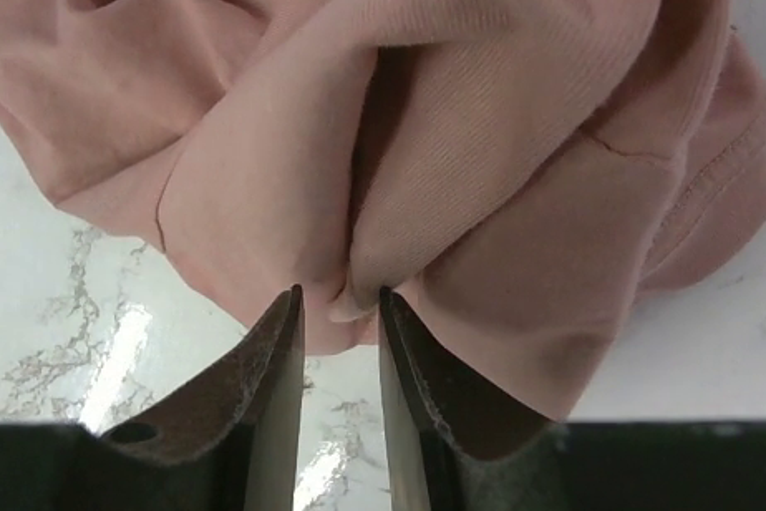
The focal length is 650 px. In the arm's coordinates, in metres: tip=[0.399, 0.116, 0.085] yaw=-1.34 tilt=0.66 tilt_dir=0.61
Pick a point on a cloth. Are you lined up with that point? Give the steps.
Cloth: at (420, 57)
Going straight down, the gripper lands at: (345, 300)
Gap right in the picture ≈ 0.022 m
Gap up in the picture ≈ 0.057 m
Picture right, in the arm's axes = (cos(yaw), sin(yaw)) = (cos(-1.34), sin(-1.34)) = (0.229, -0.973)
Picture up, in the arm's axes = (-sin(yaw), cos(yaw)) = (0.973, 0.229)
Move = gap right × picture right + gap up × picture up = 0.022 × (0.229, -0.973) + 0.057 × (0.973, 0.229) = (0.060, -0.008) m
New position = tip + move = (0.399, 0.116) + (0.060, -0.008) = (0.459, 0.108) m
Length of the move = √(0.060² + (-0.008)²) = 0.061 m
Lined up (within 0.02 m)? 0.061 ≥ 0.02, so no
